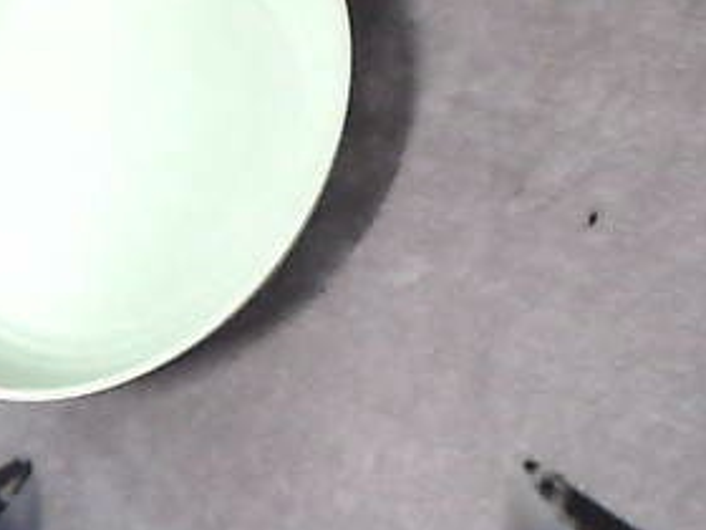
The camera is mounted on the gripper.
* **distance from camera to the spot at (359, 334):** 0.348 meters.
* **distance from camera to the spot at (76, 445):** 0.374 meters.
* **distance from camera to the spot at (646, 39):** 0.344 meters.
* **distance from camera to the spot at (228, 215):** 0.376 meters.
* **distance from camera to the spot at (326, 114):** 0.363 meters.
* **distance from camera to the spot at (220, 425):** 0.356 meters.
